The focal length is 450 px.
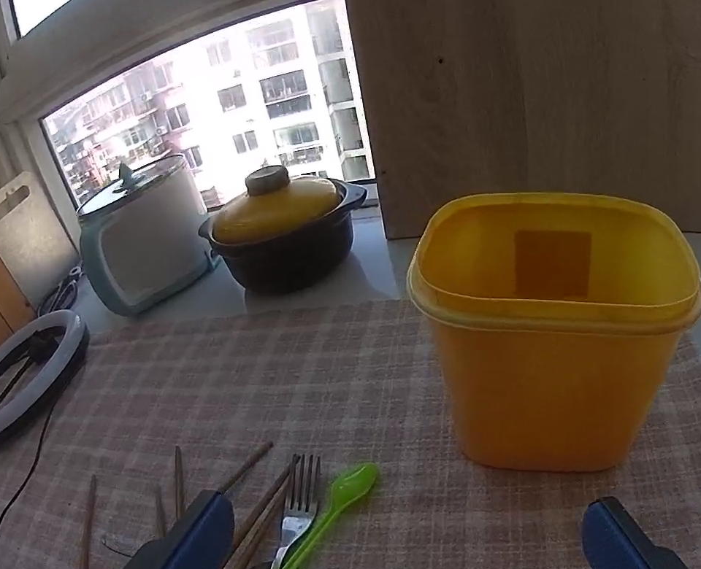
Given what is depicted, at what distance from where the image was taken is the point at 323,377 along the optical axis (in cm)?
36.9

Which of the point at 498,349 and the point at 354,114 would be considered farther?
the point at 354,114

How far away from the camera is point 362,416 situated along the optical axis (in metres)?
0.324

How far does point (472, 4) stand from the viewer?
393mm

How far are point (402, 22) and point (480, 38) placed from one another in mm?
82

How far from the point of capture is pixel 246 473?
0.995 ft

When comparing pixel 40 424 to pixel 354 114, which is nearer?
pixel 40 424

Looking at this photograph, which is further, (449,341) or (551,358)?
(449,341)

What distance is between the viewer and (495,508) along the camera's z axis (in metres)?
0.236

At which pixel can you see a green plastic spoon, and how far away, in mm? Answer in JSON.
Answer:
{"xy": [349, 487], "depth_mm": 269}

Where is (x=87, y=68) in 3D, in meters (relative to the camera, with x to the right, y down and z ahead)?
(-0.400, -0.344, 0.541)

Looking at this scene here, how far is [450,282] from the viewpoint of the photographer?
259 millimetres

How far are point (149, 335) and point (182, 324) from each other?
1.80 inches

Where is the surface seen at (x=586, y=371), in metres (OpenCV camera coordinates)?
(0.106, 0.037, 0.180)

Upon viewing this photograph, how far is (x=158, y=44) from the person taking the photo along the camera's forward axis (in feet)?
1.763

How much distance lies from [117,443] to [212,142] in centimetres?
47.3

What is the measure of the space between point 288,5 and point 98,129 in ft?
1.289

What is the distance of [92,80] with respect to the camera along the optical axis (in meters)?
0.580

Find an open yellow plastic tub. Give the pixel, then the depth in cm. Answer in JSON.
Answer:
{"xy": [553, 334], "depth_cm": 17.3}
